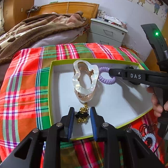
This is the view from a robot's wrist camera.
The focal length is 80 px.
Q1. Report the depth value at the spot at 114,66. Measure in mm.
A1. 214

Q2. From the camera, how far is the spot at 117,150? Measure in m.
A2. 0.039

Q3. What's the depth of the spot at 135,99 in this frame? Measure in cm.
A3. 17.0

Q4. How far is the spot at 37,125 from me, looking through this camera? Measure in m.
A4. 0.102

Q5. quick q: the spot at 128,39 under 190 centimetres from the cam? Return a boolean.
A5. true

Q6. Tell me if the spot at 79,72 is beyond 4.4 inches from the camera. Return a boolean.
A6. true

